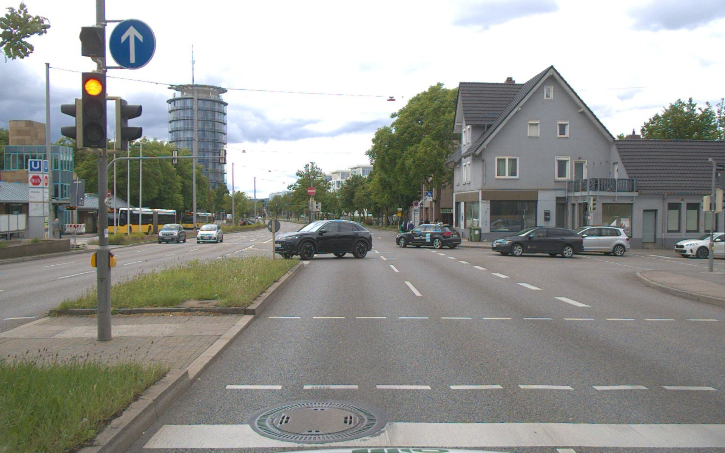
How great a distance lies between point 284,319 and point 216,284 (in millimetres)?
2860

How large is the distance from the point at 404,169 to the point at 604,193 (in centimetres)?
2440

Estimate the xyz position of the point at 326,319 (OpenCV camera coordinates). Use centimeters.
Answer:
(-67, 147, 966)

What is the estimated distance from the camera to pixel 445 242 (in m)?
36.2

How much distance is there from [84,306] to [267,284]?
370cm

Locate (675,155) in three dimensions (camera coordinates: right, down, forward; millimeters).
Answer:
(21478, -4509, 42611)

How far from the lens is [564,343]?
7.96 metres

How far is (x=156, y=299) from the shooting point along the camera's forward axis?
10054mm

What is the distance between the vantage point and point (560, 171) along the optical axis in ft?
145

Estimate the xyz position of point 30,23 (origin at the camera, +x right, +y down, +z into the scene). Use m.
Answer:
(-2.00, -1.12, 3.60)

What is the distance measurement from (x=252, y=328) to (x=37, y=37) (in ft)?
18.5

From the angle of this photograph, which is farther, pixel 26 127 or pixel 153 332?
pixel 26 127

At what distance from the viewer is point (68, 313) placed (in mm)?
9557

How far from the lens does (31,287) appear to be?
15088 millimetres

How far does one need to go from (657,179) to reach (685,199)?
211 cm

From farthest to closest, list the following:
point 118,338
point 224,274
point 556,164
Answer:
point 556,164
point 224,274
point 118,338

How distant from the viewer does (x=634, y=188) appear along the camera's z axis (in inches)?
1578

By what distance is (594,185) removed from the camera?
144 ft

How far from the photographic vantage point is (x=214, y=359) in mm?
6670

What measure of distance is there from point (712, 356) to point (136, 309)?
323 inches

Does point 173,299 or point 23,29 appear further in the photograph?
point 173,299

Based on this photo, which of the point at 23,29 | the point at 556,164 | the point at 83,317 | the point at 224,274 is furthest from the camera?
the point at 556,164
